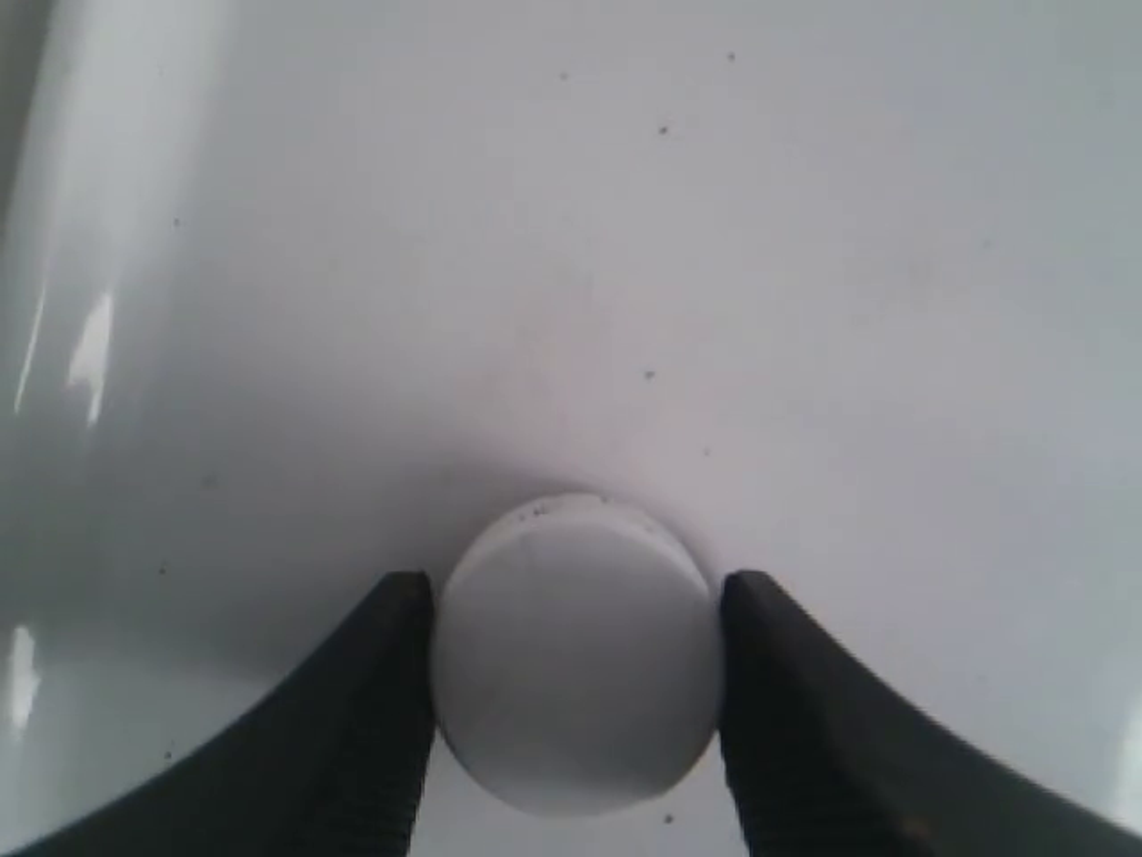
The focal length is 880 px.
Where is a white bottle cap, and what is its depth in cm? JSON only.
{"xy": [577, 652], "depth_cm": 10.0}
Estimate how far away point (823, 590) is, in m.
0.12
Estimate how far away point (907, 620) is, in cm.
12.3
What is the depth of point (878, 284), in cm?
12.3
